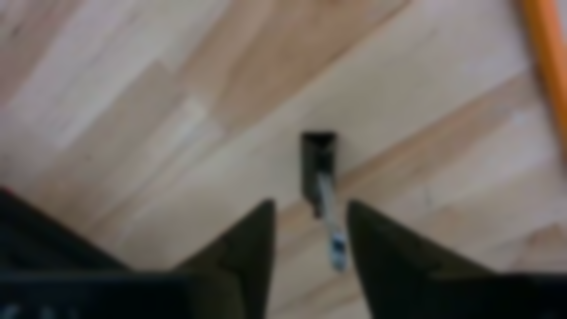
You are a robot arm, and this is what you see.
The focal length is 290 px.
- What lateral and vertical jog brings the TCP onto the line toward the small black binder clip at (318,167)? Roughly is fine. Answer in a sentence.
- Move 0 centimeters to the right and 2 centimeters up.
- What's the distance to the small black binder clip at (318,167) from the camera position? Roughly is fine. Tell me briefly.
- Looks like 10 centimeters.
